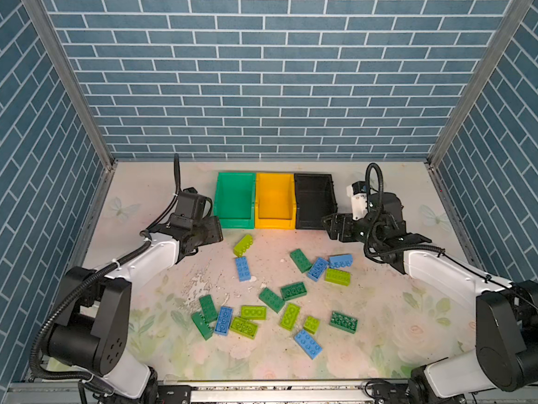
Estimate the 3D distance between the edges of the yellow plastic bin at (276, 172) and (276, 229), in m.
0.192
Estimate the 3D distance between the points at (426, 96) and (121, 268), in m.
1.013
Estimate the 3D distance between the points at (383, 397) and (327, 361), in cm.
13.6
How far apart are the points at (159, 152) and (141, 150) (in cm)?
6.4
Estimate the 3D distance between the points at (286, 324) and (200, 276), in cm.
26.8
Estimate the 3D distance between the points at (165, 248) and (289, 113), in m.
0.668
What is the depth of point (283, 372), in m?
0.802
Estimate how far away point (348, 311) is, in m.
0.898
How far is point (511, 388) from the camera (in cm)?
44.7
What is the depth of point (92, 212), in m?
1.148
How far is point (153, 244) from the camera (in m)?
0.606
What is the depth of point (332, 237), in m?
0.842
